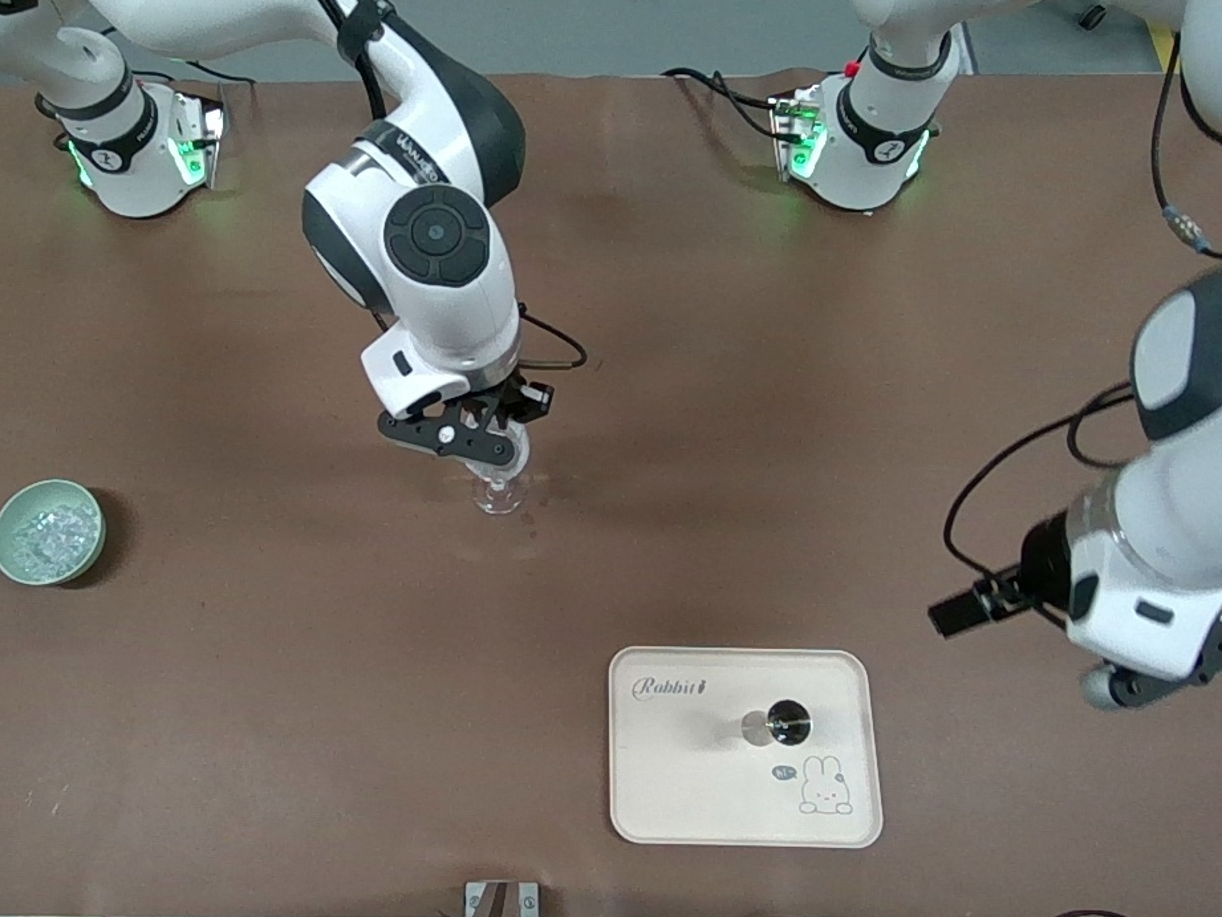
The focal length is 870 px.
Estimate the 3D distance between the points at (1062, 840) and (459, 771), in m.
0.678
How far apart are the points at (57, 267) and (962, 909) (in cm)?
142.2
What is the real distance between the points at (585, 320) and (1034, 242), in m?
0.659
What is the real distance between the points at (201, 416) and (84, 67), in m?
0.445
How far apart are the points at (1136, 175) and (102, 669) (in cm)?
160.4
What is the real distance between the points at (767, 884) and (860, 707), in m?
0.228
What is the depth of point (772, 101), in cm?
131.9
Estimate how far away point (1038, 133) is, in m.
1.322
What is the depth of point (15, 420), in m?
1.187
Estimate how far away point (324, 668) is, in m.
1.063
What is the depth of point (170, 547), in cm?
112.0
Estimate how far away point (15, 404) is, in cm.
120.0
